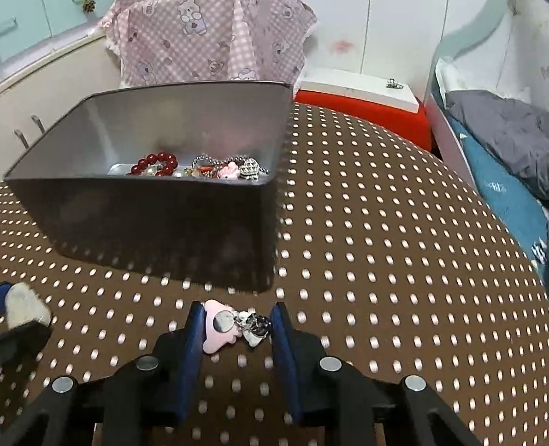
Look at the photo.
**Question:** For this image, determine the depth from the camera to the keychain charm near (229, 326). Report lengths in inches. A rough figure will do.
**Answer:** approx. 5in

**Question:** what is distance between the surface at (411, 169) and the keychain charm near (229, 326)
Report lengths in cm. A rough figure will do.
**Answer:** approx. 18cm

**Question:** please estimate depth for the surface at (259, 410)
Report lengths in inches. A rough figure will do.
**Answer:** approx. 4in

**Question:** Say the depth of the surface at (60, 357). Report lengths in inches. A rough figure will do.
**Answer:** approx. 4in

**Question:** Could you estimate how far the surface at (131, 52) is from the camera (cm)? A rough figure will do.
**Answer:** approx. 77cm

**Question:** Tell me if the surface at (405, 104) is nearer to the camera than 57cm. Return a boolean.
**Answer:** false

